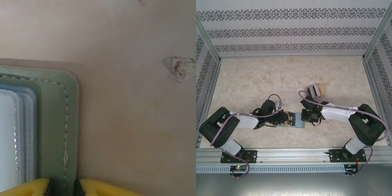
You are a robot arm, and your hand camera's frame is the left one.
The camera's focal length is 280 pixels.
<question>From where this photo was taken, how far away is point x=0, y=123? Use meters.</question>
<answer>0.088m.</answer>
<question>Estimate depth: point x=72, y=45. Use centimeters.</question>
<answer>8.1cm.</answer>
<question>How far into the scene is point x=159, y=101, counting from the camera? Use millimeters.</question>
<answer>81mm.</answer>
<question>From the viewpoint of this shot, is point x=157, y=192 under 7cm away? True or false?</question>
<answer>False.</answer>
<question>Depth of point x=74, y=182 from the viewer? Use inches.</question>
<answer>3.5in.</answer>
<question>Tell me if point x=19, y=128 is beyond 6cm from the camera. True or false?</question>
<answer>True.</answer>
